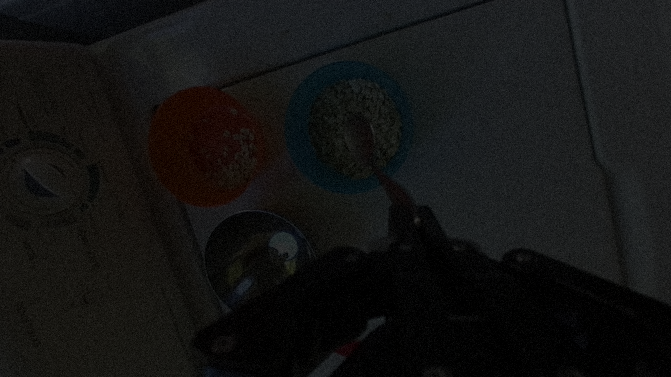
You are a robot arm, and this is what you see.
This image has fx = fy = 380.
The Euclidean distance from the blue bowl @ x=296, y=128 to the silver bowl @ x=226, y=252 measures 14.4 cm.
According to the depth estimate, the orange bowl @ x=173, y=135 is 41.0 cm from the camera.
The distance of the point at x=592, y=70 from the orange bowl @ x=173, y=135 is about 41.1 cm.
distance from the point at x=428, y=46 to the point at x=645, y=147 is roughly 21.6 cm
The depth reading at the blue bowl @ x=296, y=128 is 36.9 cm.
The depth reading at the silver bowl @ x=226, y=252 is 38.8 cm.
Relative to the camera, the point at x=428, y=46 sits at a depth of 36.8 cm.
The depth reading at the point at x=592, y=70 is 34.4 cm.
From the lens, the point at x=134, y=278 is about 41.0 cm away.
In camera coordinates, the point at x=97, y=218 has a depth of 39.0 cm.
